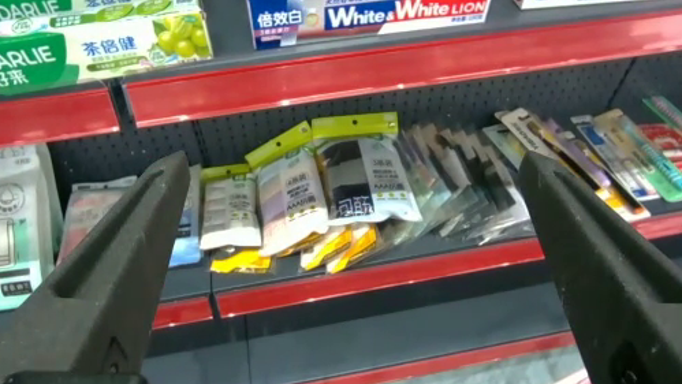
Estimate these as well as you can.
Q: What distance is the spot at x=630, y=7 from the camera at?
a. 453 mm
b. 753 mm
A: a.
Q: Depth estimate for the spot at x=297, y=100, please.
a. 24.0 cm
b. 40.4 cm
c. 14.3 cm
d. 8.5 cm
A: b.
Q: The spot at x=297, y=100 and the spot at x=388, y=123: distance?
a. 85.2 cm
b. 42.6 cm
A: b.
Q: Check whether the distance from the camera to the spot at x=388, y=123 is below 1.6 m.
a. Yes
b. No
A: a.
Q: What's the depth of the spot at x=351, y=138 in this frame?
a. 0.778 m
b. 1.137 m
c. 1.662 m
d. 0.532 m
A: a.
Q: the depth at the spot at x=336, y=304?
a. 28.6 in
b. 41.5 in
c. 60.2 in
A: b.
